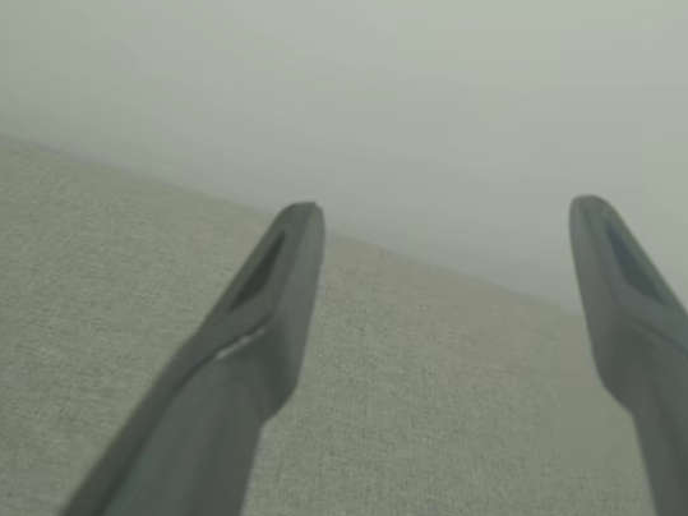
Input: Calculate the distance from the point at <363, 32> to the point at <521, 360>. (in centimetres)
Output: 33.5 cm.
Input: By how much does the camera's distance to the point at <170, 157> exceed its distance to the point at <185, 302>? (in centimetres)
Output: 27.6 cm.
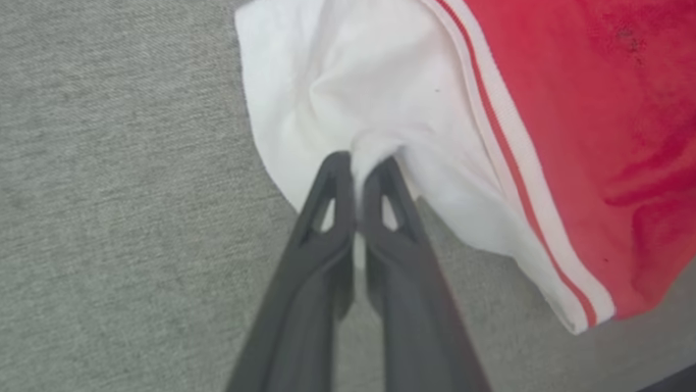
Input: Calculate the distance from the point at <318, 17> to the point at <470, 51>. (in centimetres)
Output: 5.3 cm.
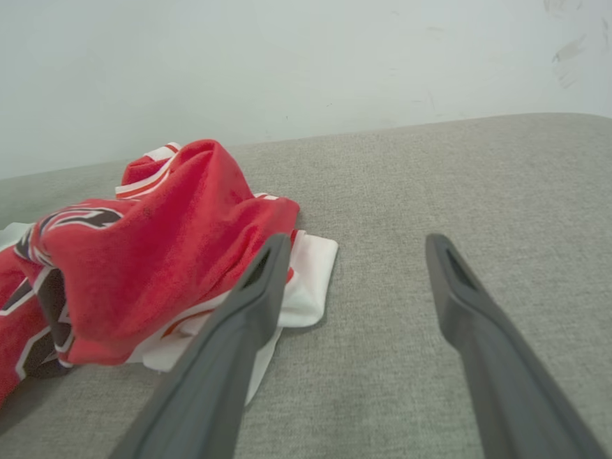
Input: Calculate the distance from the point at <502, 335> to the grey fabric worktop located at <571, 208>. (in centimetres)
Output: 20.2 cm.
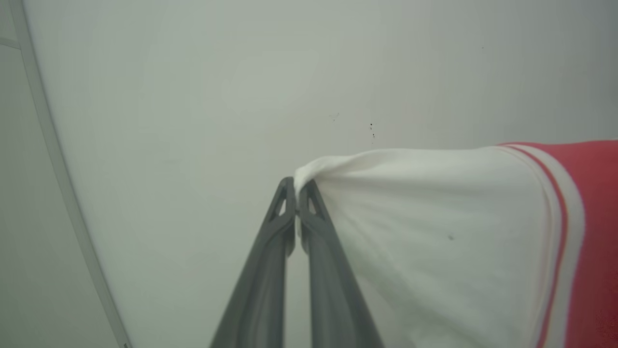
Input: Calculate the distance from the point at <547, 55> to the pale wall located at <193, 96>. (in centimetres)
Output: 86.7 cm.
